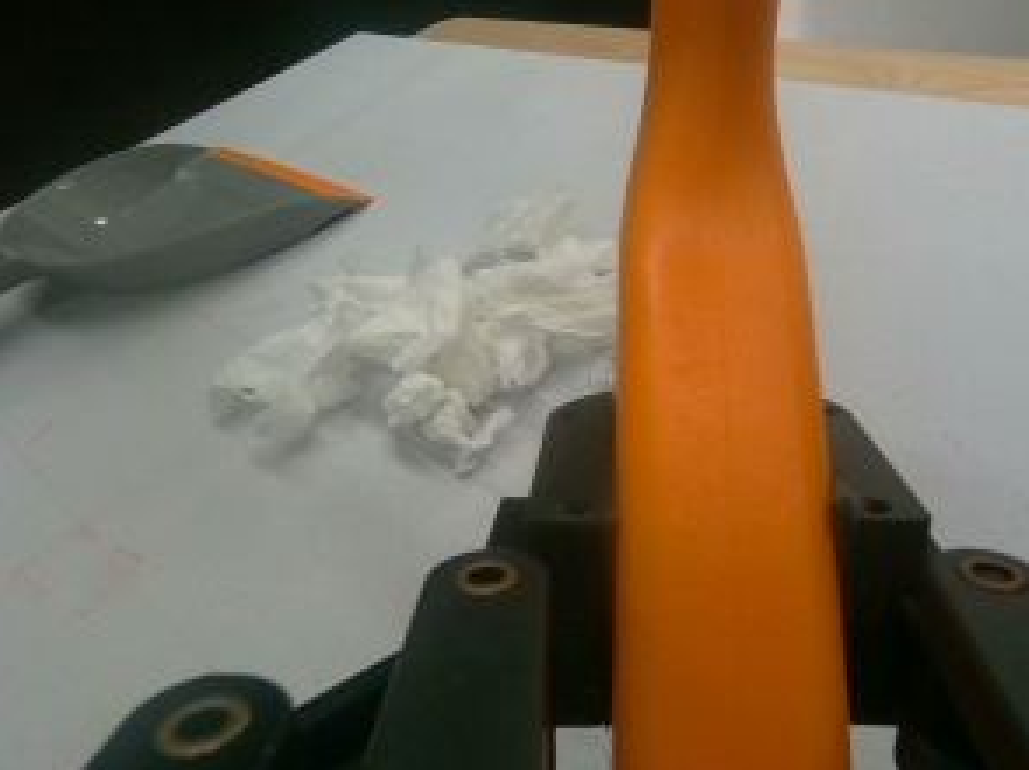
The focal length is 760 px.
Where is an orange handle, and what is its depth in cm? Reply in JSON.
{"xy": [733, 687], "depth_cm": 7.0}
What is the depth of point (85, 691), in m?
0.22
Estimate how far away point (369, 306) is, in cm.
27.7
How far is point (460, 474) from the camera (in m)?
0.25
